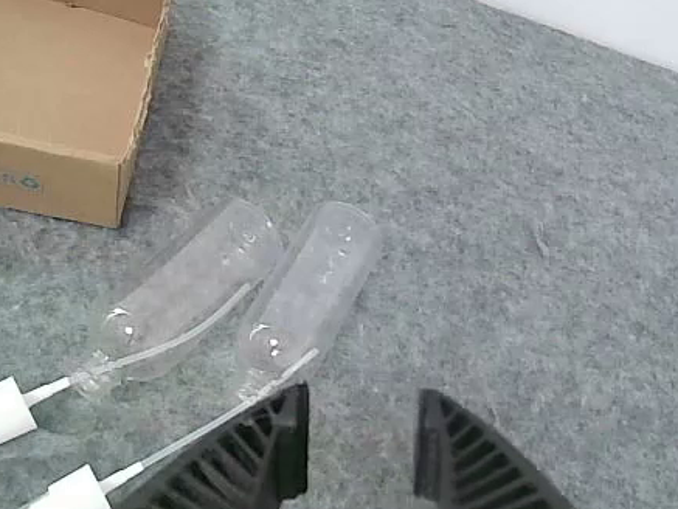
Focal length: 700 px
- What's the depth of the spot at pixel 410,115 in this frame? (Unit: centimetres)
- Roughly 44.2 centimetres from the viewpoint.
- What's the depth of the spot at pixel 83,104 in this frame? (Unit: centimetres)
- Roughly 38.8 centimetres from the viewpoint.
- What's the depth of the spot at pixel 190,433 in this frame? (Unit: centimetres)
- Roughly 30.7 centimetres from the viewpoint.
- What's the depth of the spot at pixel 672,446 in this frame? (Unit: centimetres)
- Roughly 35.6 centimetres from the viewpoint.
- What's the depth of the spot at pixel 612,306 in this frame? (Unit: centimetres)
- Roughly 39.5 centimetres from the viewpoint.
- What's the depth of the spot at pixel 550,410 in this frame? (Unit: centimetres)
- Roughly 35.1 centimetres from the viewpoint.
